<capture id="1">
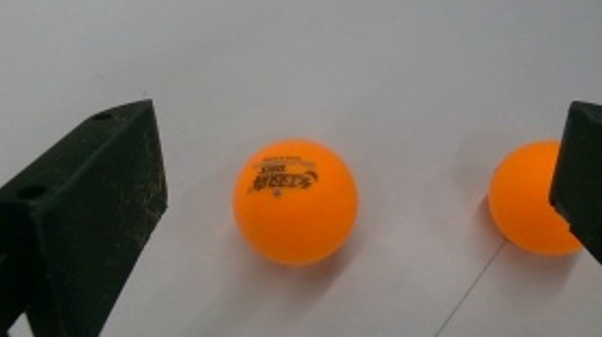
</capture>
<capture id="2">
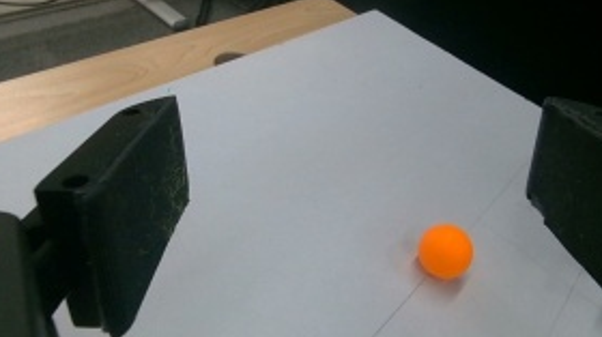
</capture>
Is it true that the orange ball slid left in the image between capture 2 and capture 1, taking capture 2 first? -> Yes
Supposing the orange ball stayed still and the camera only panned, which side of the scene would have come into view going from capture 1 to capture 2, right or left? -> Left
